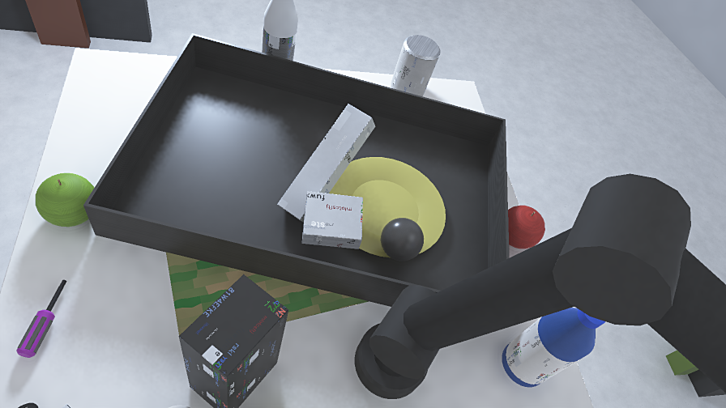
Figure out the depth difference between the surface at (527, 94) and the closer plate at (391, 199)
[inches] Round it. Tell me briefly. Something like 70 inches.
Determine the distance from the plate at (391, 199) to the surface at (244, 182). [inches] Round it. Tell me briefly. About 10 inches, straight-line.
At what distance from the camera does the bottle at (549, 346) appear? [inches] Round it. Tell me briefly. Depth: 25 inches.
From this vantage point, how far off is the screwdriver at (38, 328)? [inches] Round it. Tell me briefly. Close to 24 inches.
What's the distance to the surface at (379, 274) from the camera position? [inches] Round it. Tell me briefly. Somewhere near 31 inches.
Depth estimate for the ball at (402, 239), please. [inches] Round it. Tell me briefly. Approximately 29 inches.
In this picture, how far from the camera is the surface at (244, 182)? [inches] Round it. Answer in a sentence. I'd say 33 inches.
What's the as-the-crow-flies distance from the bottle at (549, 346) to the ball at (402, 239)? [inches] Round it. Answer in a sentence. I'd say 10 inches.
